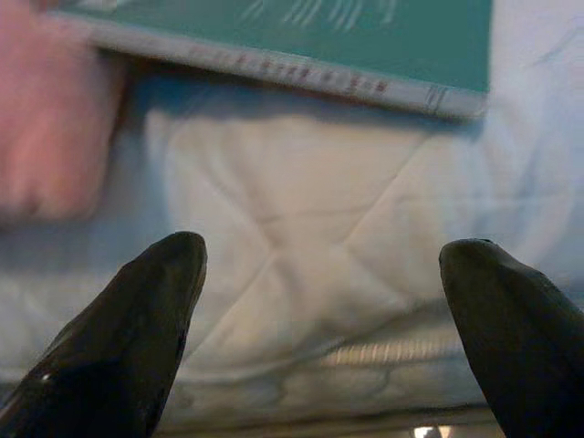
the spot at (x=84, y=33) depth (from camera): 18.1 cm.
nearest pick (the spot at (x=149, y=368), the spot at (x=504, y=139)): The spot at (x=149, y=368).
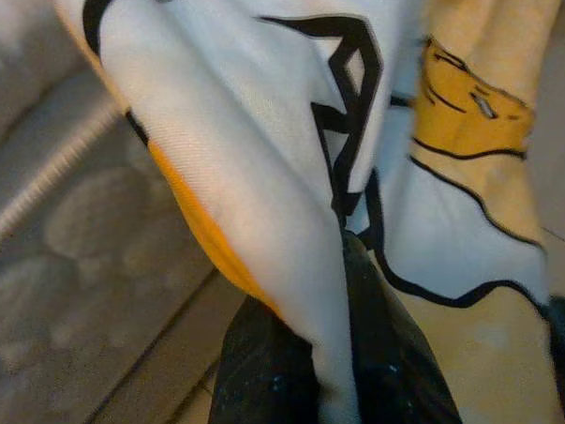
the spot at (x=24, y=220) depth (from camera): 19.3 cm.
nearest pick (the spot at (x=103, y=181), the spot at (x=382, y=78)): The spot at (x=382, y=78).
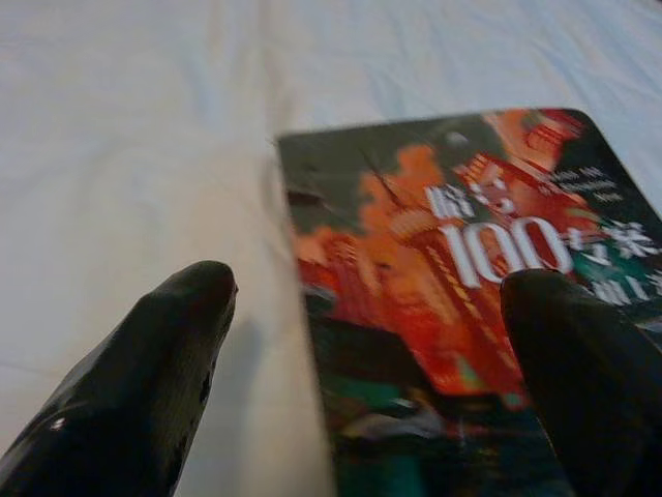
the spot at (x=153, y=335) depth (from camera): 6.6 cm.
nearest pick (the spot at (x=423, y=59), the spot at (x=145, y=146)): The spot at (x=145, y=146).
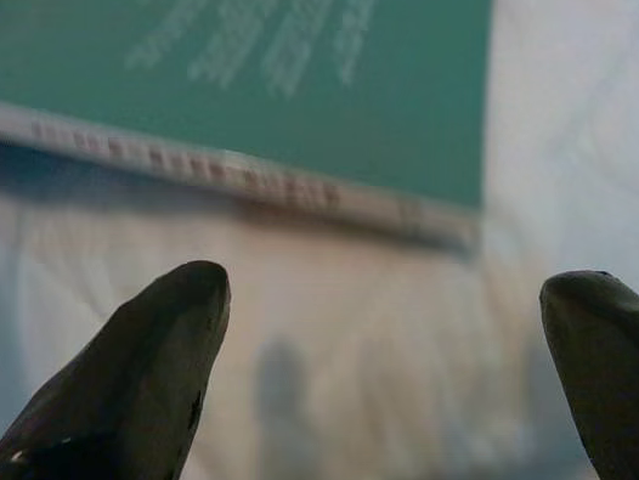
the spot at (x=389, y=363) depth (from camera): 14.1 cm.
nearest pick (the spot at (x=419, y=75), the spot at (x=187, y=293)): The spot at (x=187, y=293).
